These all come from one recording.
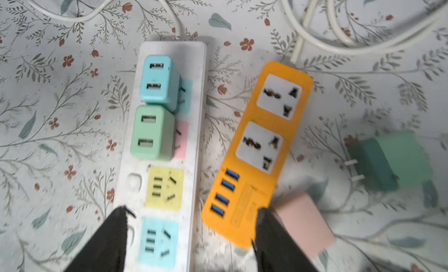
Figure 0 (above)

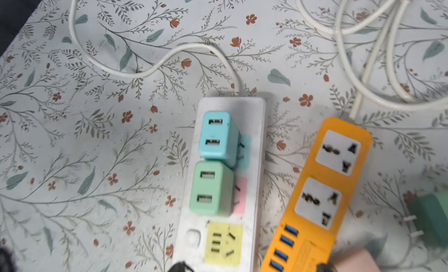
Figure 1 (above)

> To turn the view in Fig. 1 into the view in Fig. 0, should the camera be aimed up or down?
down
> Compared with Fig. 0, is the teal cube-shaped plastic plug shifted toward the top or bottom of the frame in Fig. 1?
bottom
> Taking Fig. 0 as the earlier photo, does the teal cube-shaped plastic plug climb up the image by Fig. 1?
no
